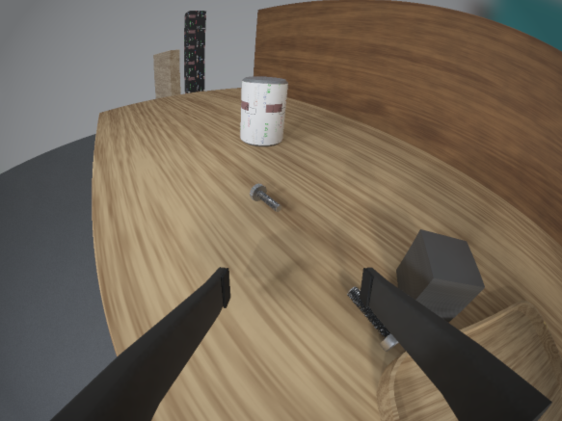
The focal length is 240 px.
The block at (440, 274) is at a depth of 125 mm.
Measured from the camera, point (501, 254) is 213 mm away.
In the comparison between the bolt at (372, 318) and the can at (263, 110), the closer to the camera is the bolt.
